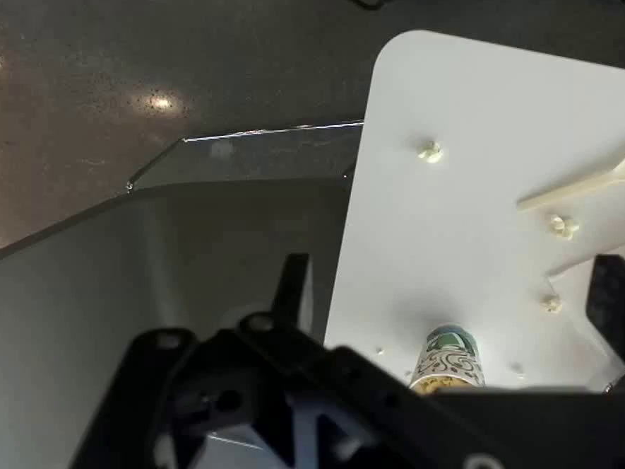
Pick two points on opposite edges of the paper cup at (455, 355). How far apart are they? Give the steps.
True size ~ 6.7 cm
Edge pixels: (418, 361), (478, 353)
Size in the image = sqrt((478 - 418)**2 + (361 - 353)**2) = 61 px
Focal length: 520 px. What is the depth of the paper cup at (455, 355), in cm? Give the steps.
Distance = focal length * true size / size in the image = 520 * 6.7 / 61 = 57.1 cm
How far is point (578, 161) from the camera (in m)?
0.51
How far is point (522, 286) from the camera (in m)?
0.57
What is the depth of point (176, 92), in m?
1.51
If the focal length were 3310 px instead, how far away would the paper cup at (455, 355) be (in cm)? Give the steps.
Distance = focal length * true size / size in the image = 3310 * 6.7 / 61 = 363.6 cm
